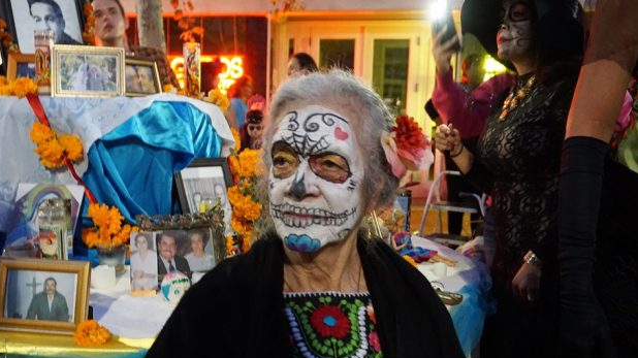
larger physical object the black glove or the black and white portrait photo at (40, 295) = The black glove.
depth to the framed photograph at (40, 295) = 2.0 m.
depth to the black and white portrait photo at (40, 295) = 2.0 m.
